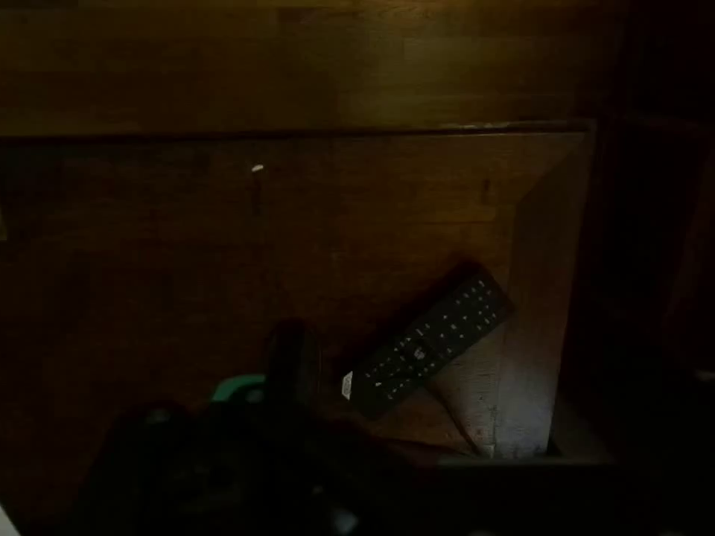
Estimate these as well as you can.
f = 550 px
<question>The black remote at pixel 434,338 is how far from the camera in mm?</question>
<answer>458 millimetres</answer>
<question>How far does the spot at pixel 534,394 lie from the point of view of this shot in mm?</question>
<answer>525 millimetres</answer>
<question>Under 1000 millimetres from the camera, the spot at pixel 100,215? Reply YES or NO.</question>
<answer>YES</answer>
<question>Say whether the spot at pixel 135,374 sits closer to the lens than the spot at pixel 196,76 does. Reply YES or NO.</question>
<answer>NO</answer>
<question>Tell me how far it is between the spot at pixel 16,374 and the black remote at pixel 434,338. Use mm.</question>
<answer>344 millimetres</answer>
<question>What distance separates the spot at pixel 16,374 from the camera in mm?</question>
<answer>445 millimetres</answer>
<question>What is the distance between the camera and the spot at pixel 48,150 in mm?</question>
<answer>381 millimetres</answer>
